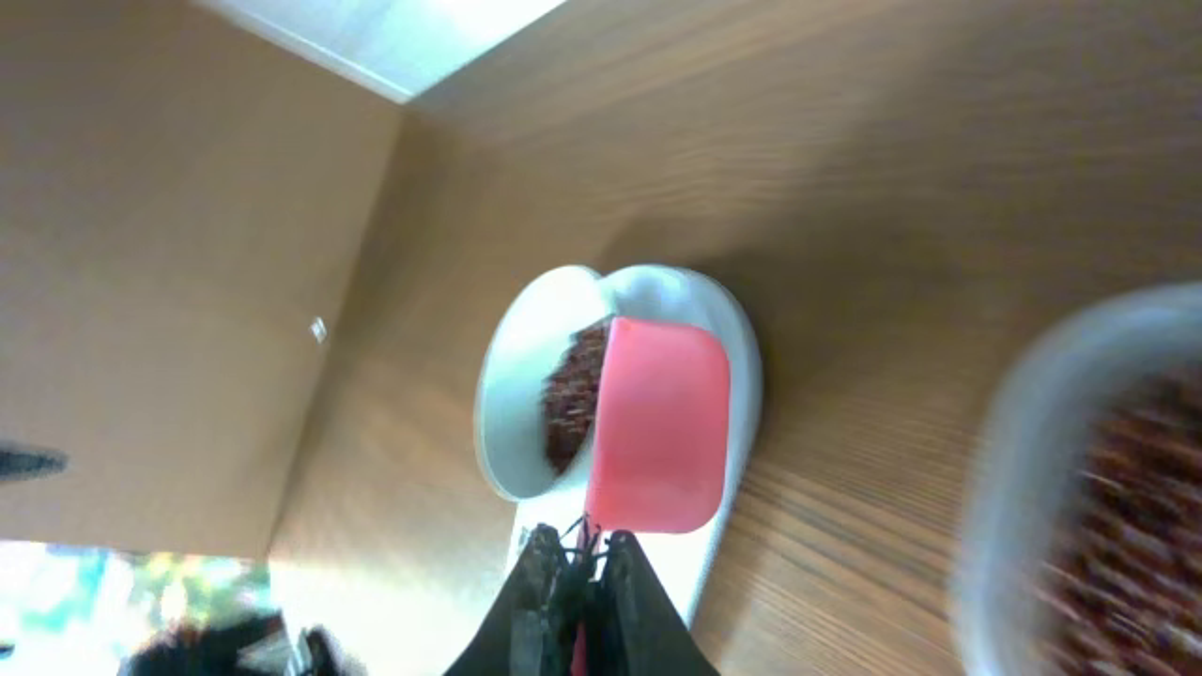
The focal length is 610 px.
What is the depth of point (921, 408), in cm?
24.2
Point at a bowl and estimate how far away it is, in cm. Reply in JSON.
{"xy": [566, 301], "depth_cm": 34.0}
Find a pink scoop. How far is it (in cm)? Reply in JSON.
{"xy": [662, 423], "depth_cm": 9.8}
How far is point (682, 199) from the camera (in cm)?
39.6
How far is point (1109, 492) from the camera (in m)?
0.148
